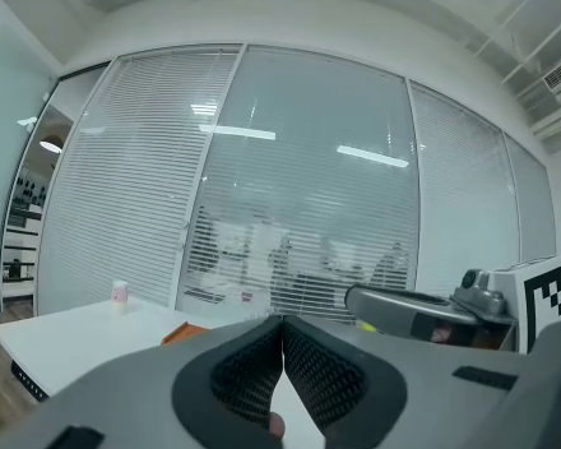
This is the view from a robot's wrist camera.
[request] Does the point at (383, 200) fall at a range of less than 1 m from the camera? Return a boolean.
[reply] True
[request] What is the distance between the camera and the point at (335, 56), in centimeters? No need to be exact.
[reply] That's 99 cm.
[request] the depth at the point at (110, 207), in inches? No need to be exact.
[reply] 31 in.
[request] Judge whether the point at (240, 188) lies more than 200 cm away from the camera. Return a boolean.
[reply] False
